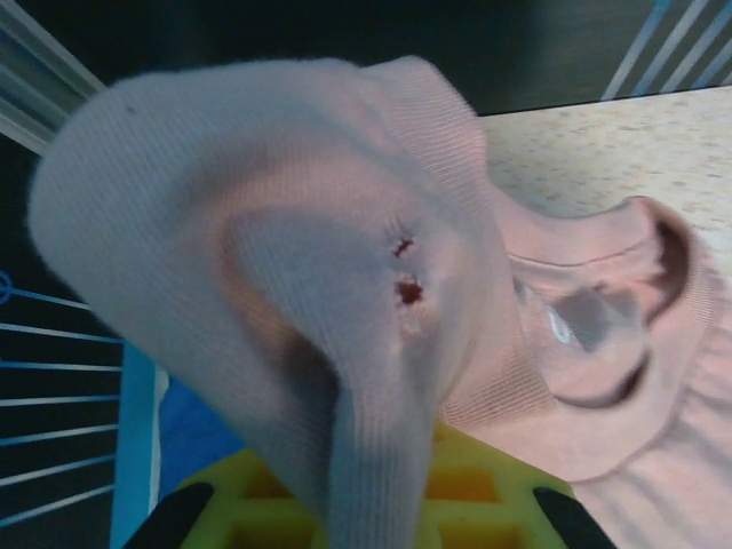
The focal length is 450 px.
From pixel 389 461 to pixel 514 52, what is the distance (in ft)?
0.833

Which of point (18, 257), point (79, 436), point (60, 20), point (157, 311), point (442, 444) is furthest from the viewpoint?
point (79, 436)

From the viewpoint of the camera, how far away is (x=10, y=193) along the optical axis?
22.6 centimetres

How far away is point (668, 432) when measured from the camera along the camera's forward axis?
0.238 m

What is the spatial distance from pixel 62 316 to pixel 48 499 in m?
0.097

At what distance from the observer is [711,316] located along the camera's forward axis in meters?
0.247

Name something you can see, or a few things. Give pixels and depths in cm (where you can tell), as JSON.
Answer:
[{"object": "pale tag", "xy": [563, 326]}, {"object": "collar", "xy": [595, 395], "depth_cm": 22.4}, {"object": "shirt", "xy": [287, 229]}]

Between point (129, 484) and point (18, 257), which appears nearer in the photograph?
point (18, 257)

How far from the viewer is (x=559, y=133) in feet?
0.947

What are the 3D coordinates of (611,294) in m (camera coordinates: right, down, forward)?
(0.135, 0.011, 0.242)

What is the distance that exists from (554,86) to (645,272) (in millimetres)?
125

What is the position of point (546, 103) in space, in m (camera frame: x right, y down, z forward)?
(0.118, -0.112, 0.289)

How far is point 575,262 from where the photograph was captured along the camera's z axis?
0.789ft

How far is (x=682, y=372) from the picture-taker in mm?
243

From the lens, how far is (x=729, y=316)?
9.82 inches

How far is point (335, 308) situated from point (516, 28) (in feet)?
0.763

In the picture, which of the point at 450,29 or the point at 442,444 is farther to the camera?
the point at 450,29

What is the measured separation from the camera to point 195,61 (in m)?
0.239
